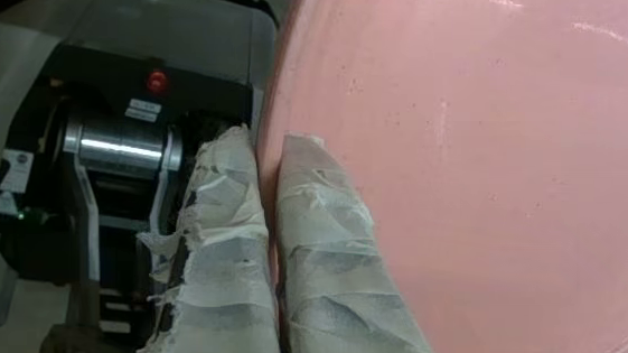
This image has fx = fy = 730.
Depth to the spot at pixel 13,222, please. A rough figure will do. Answer: Roughly 37 inches
Between the spot at pixel 477,185 and the spot at pixel 100,205, which is nearer the lens? Answer: The spot at pixel 477,185
Is the spot at pixel 556,194 less than 12 inches out from the lens? Return a boolean. Answer: True
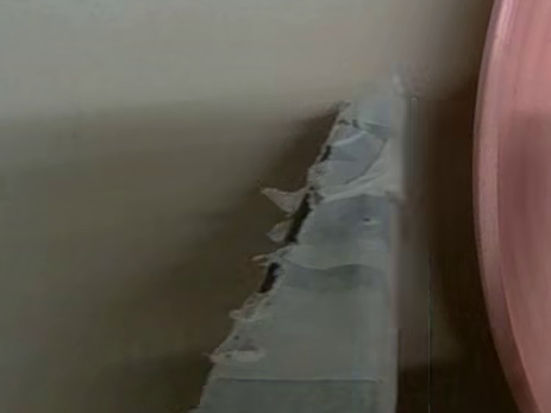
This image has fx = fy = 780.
Depth to the spot at pixel 18,98, please. A rough figure will do. Answer: Roughly 5 inches
Is the spot at pixel 0,219 less than 4 inches out from the lens? Return a boolean. Answer: False
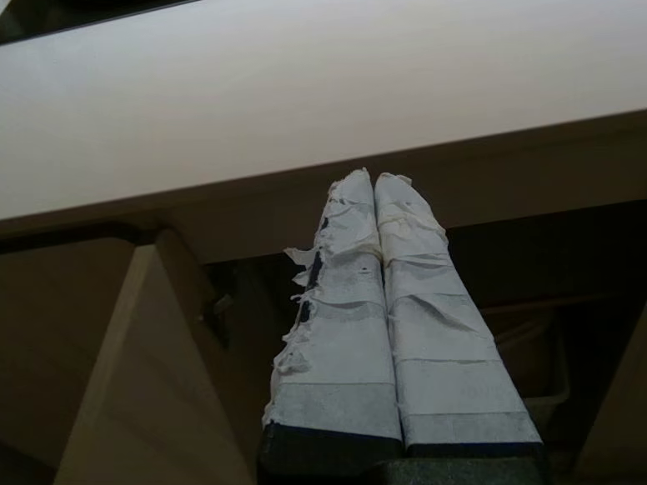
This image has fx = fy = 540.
Depth to the spot at pixel 232,472, please. A rough figure will do. Answer: Roughly 20 inches
Is the spot at pixel 77,31 less than 40 inches out from the lens? Return a boolean. Answer: True
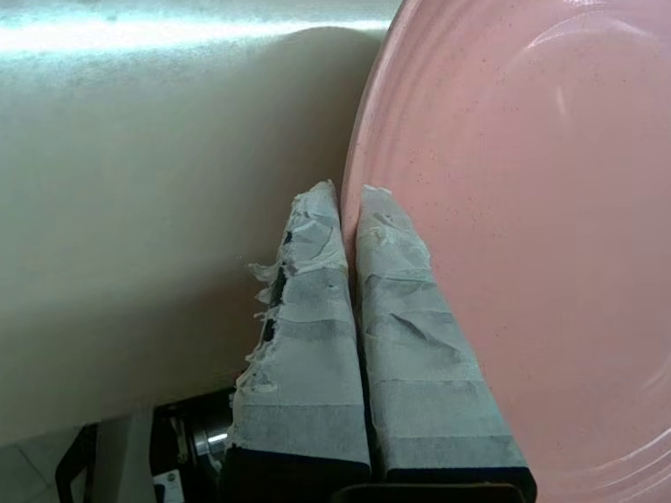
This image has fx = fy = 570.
Depth to the spot at pixel 576,155, please. A rough figure will do. Answer: Roughly 7 inches
Is the spot at pixel 557,483 less than 3 inches out from the lens? Return a boolean. Answer: False
